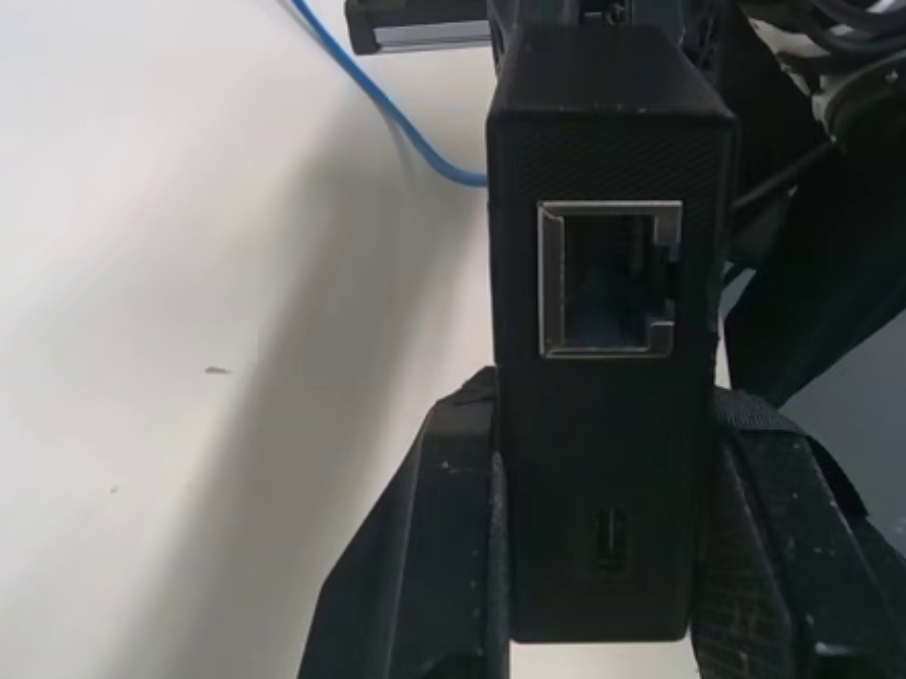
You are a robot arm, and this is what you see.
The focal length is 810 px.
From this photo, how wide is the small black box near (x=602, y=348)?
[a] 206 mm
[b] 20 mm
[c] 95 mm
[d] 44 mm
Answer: [b] 20 mm
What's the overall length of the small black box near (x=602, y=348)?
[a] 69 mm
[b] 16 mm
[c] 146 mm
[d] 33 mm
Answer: [a] 69 mm
